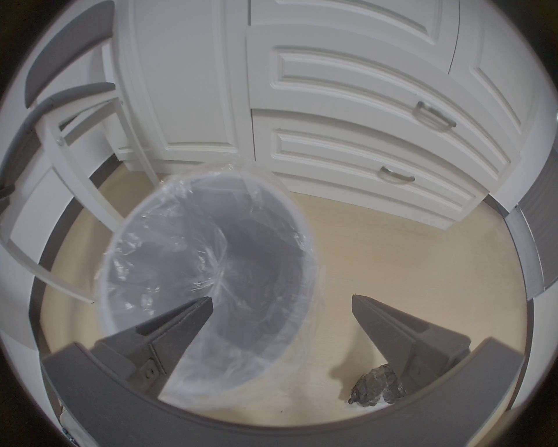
* **camera depth of the spot at pixel x=226, y=128:** 34.8 centimeters.
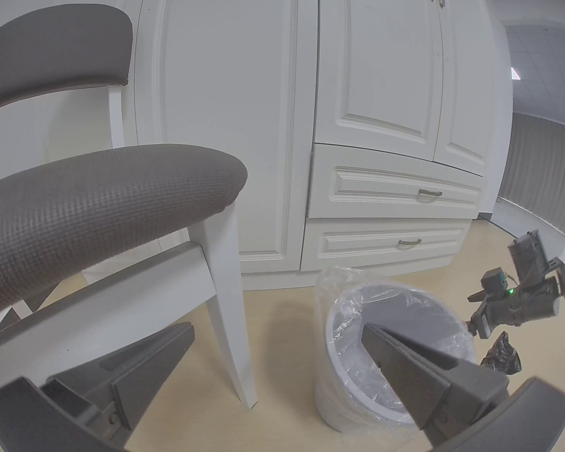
* **camera depth of the spot at pixel x=284, y=210:** 46.7 centimeters.
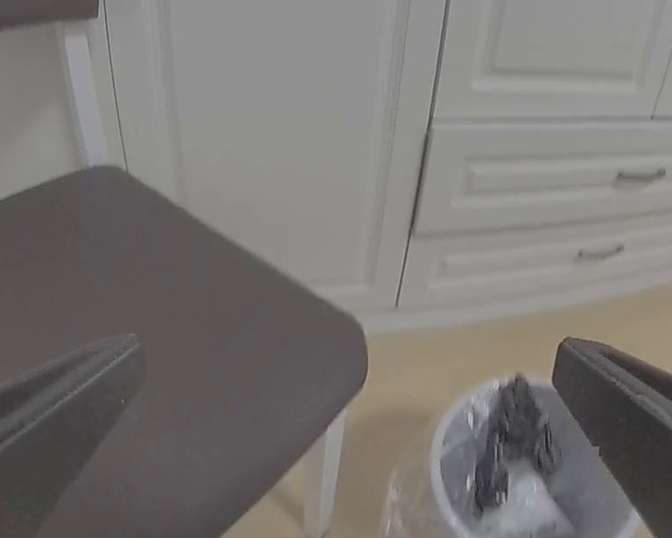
* **camera depth of the spot at pixel x=72, y=213:** 38.7 centimeters.
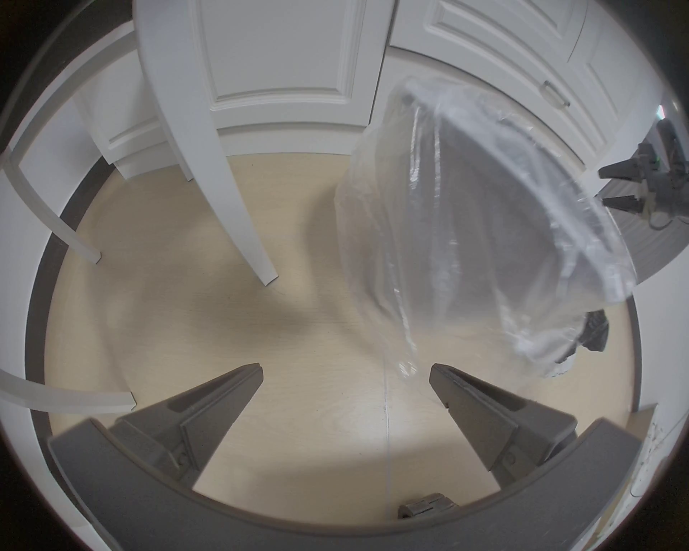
* **camera depth of the spot at pixel x=234, y=166:** 37.4 centimeters.
